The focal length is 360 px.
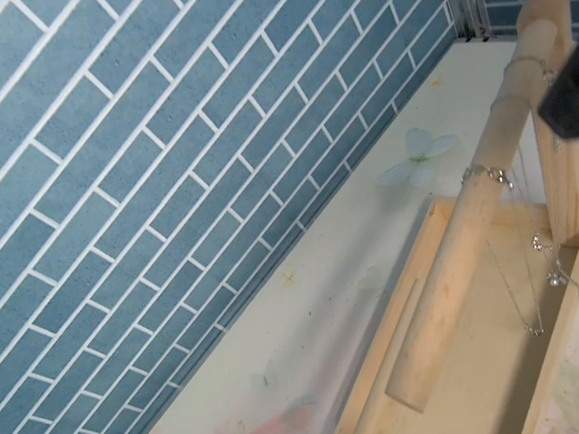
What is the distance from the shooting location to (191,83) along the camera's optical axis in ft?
1.474

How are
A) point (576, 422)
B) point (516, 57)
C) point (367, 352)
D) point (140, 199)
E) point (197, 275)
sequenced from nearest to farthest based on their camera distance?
point (516, 57)
point (576, 422)
point (367, 352)
point (140, 199)
point (197, 275)

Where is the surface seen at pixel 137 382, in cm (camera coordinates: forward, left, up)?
(52.4, 23.5, -23.7)

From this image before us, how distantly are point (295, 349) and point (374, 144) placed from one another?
35.1 centimetres

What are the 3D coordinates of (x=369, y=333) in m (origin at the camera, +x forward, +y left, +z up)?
(0.453, -0.095, -0.135)

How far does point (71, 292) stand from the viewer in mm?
428

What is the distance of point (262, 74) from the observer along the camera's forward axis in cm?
49.8

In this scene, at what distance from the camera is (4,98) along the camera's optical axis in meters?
0.340

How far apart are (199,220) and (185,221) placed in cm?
2.3

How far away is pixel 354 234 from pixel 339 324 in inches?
5.07

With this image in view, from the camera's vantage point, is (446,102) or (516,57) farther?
(446,102)

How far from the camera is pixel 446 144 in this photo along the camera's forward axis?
1.790ft

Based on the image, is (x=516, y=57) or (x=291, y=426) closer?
(x=516, y=57)

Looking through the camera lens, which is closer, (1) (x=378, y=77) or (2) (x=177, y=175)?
(2) (x=177, y=175)

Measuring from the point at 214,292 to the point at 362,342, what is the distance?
0.242 meters

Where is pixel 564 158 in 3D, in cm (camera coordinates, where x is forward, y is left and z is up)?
(30.9, -20.9, 4.1)

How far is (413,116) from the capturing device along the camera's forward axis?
60.9 centimetres

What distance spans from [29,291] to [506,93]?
48.4 centimetres

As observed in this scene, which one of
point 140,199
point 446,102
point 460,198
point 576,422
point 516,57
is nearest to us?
point 460,198

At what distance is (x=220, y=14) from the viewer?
0.442 meters

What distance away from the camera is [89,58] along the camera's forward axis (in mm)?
378

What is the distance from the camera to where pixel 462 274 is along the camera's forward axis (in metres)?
0.177

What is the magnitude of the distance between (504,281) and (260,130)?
1.122 ft
